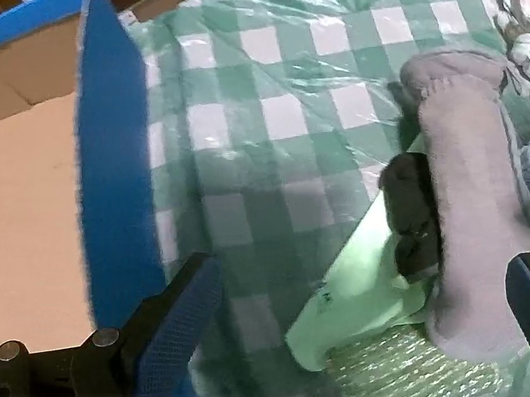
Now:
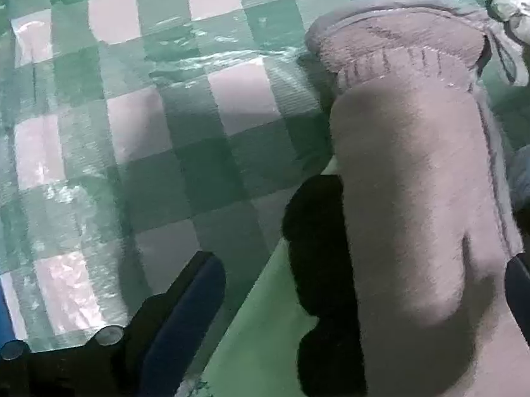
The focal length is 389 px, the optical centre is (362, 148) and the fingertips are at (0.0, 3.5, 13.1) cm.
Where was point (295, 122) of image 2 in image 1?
[387, 123]
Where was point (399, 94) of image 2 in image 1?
[458, 102]
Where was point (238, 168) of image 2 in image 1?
[351, 149]
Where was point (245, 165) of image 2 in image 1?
[355, 147]
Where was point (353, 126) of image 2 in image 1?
[432, 116]
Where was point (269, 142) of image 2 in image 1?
[370, 134]
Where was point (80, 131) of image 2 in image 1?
[241, 117]
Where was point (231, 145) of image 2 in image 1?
[346, 134]
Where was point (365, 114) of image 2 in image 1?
[439, 109]
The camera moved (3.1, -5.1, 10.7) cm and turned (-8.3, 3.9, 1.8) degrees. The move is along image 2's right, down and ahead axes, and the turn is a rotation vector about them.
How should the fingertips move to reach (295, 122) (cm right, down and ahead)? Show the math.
Match in image 1: (387, 123)
Lens distortion: small
Corrected for the turn = (387, 123) rotated by (8.3, -3.9, -1.8) degrees = (359, 65)
Shift in x = 359 - 295 = 64 px
Pixels from centre = 359 - 362 = -3 px
Depth = (focal length × move right - pixels from centre × move ahead) / shift = (389 × 3.1 - (-3) × 10.7) / 64 = (1205.9 - (-32.1)) / 64 = 1238 / 64 = 19.3 cm
Right of the camera = (x - centre x) × depth / focal length = (295 - 362) × 19.3 / 389 = -3.3 cm
Down from the camera = (y - centre y) × depth / focal length = (122 - 148) × 19.3 / 389 = -1.3 cm
Offset = (right, down, depth) - fingertips = (-3.3, -1.3, 19.3) - (0.0, 3.5, 13.1) = (-3.3, -4.8, 6.2) cm
Would the fingertips close on that exact spot? no
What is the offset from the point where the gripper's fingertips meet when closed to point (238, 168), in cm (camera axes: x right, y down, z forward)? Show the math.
Match in image 1: (351, 149)
Lens distortion: too large to triangulate
Estimated depth ≈ 17.7 cm
Right of the camera ≈ -5.9 cm
Down from the camera ≈ 1.0 cm
Offset = (right, down, depth) - fingertips = (-5.9, 1.0, 17.7) - (0.0, 3.5, 13.1) = (-5.9, -2.5, 4.6) cm
Would the fingertips close on that exact spot? no
